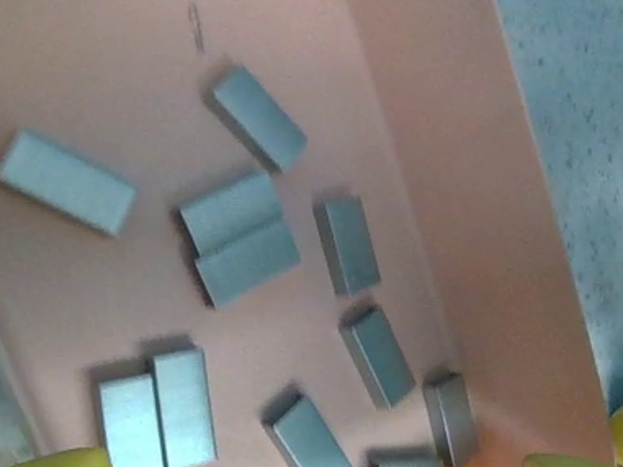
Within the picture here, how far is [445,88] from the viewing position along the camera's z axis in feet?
0.557

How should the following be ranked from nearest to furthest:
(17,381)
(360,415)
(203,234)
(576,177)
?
(17,381) < (203,234) < (360,415) < (576,177)

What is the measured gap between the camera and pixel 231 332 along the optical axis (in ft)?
0.514

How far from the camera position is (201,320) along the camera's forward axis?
0.153 m

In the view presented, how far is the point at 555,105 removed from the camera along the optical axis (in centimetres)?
23.9

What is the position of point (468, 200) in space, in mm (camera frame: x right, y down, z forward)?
(43, -9, 177)

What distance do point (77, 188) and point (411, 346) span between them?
10.5cm

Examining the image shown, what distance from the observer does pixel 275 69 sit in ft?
0.556

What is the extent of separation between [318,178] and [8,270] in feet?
0.266

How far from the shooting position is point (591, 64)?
0.254 metres

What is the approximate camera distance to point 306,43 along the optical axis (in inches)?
6.91

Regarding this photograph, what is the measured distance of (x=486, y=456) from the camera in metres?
0.197

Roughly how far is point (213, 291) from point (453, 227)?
0.074m

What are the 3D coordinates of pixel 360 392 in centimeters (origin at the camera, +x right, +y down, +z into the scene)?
(1.4, 4.5, 17.8)

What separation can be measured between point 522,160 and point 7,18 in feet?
0.405

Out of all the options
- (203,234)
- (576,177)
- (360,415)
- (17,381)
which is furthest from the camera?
(576,177)

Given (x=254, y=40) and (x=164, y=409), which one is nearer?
(x=164, y=409)

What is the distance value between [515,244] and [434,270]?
2.9 cm

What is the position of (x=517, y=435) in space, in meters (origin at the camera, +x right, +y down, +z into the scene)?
(0.063, 0.062, 0.193)

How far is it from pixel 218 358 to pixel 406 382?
60 mm

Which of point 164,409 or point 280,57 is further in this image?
point 280,57

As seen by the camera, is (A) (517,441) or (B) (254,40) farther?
(A) (517,441)

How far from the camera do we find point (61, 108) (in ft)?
0.456
